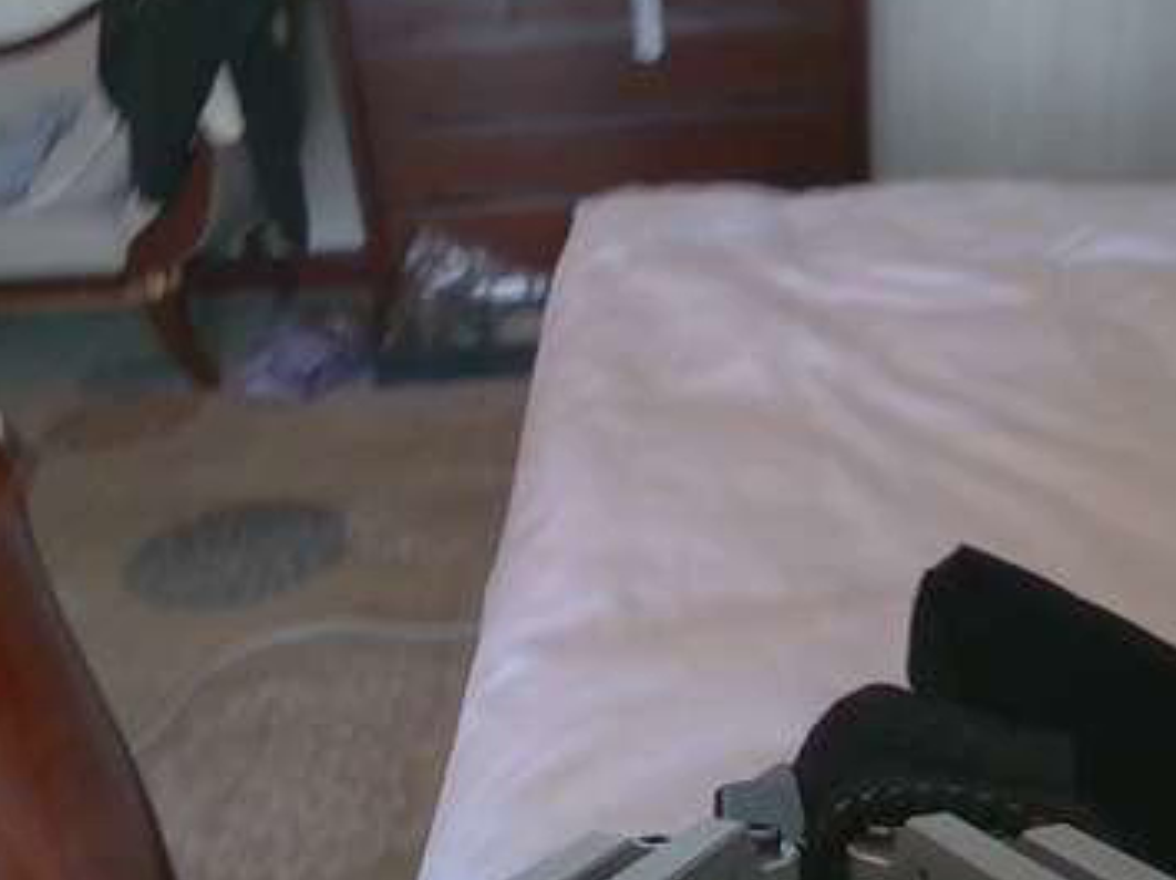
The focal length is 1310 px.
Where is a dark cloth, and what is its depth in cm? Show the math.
Pixel: (204, 4)
Endpoints: (101, 54), (299, 72)
Size in pixels = sqrt((299 - 101)**2 + (72 - 54)**2) = 199 px
Physical size ~ 40.0 cm
Depth = focal length * physical size / size in pixels = 1310 * 40.0 / 199 = 263.3 cm
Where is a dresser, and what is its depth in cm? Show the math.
Pixel: (499, 101)
Endpoints: (349, 125), (864, 40)
Size in pixels = sqrt((864 - 349)**2 + (125 - 40)**2) = 522 px
Physical size ~ 114.2 cm
Depth = focal length * physical size / size in pixels = 1310 * 114.2 / 522 = 286.6 cm
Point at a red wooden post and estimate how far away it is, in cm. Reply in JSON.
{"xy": [28, 868], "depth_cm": 49.0}
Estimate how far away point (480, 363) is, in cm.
281.5
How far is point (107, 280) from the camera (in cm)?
269.9
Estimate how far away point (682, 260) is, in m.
1.292
